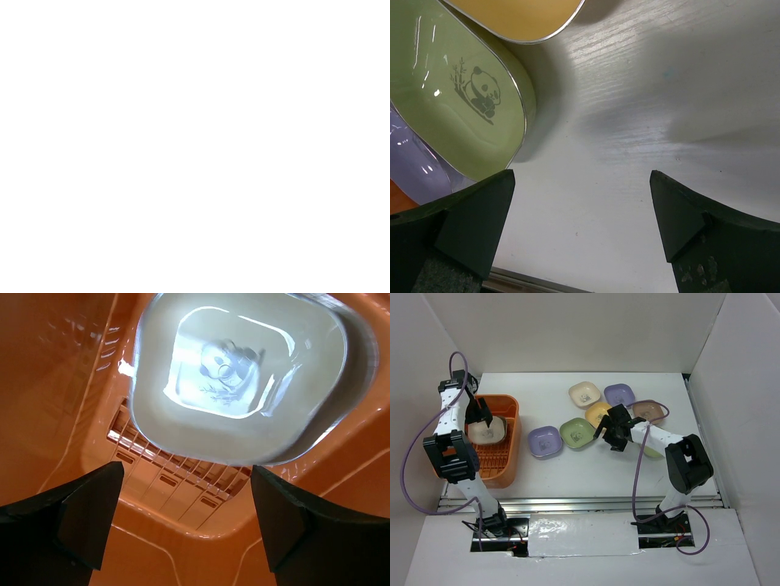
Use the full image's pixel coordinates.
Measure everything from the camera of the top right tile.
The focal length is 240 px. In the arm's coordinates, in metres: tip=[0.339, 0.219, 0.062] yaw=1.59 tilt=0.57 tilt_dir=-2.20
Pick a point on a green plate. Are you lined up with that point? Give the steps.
Green plate: pixel (457, 116)
Spot straight below the gripper: (610, 142)
Gap right in the picture ≈ -0.167 m
Gap up in the picture ≈ -0.009 m (as if seen from straight overhead; perspective puts the point's pixel above the landing spot)
Picture right, in the arm's axes = (cos(yaw), sin(yaw)) = (cos(1.59), sin(1.59)) = (-0.019, 1.000)
Picture up, in the arm's axes = (-sin(yaw), cos(yaw)) = (-1.000, -0.019)
Move = gap right · picture right + gap up · picture up = -0.167 · (-0.019, 1.000) + (-0.009) · (-1.000, -0.019) = (0.012, -0.167) m
Goal = tip + move = (0.339, 0.219) + (0.012, -0.167) = (0.351, 0.052) m
Length of the move = √(0.012² + (-0.167)²) = 0.167 m
Lined up (within 0.02 m)? 0.167 ≥ 0.02, so no
